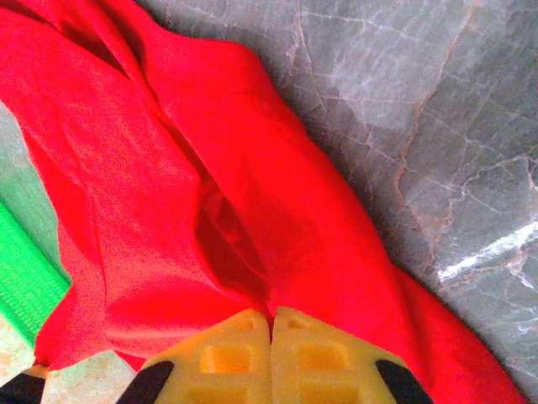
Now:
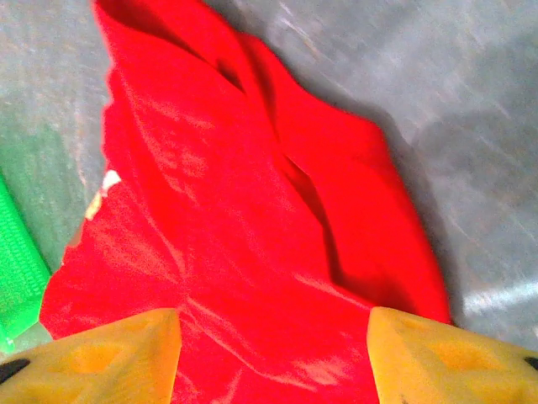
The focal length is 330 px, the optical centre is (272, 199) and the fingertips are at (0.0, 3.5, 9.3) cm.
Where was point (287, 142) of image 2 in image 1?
[163, 94]
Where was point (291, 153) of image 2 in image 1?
[167, 106]
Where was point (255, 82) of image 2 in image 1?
[116, 37]
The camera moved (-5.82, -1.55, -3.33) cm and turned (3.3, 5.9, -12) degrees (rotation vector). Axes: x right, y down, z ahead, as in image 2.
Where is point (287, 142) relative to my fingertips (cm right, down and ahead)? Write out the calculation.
Match in image 1: (163, 94)
Lens distortion: small
With the camera's turn undone = (163, 94) rotated by (-3.3, -5.9, 12) degrees = (150, 87)
Parallax in x = 150 - 287 = -137 px
Pixels from centre = 150 - 272 = -122 px
Depth = (focal length * move right - pixels from centre * move ahead) / parallax = (330 * (-5.82) - (-122) * (-3.33)) / (-137) = (-1920.6 - 406.26) / (-137) = -2326.86 / (-137) = 17.0 cm
Right of the camera = (x - centre x) * depth / focal length = (287 - 272) * 17.0 / 330 = 0.8 cm
Down from the camera = (y - centre y) * depth / focal length = (142 - 199) * 17.0 / 330 = -2.9 cm
Offset = (right, down, depth) - fingertips = (0.8, -2.9, 17.0) - (0.0, 3.5, 9.3) = (0.8, -6.4, 7.7) cm
If I closed now, would that point be between the fingertips? no
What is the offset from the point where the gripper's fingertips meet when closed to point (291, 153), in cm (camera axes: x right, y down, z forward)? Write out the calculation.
Match in image 1: (167, 106)
Lens distortion: small
With the camera's turn undone = (167, 106) rotated by (-3.3, -5.9, 12) degrees = (151, 100)
Parallax in x = 151 - 291 = -140 px
Pixels from centre = 151 - 272 = -121 px
Depth = (focal length * move right - pixels from centre * move ahead) / parallax = (330 * (-5.82) - (-121) * (-3.33)) / (-140) = (-1920.6 - 402.93) / (-140) = -2323.53 / (-140) = 16.6 cm
Right of the camera = (x - centre x) * depth / focal length = (291 - 272) * 16.6 / 330 = 1.0 cm
Down from the camera = (y - centre y) * depth / focal length = (153 - 199) * 16.6 / 330 = -2.3 cm
Offset = (right, down, depth) - fingertips = (1.0, -2.3, 16.6) - (0.0, 3.5, 9.3) = (1.0, -5.8, 7.3) cm
If I closed now, would that point be between the fingertips? no
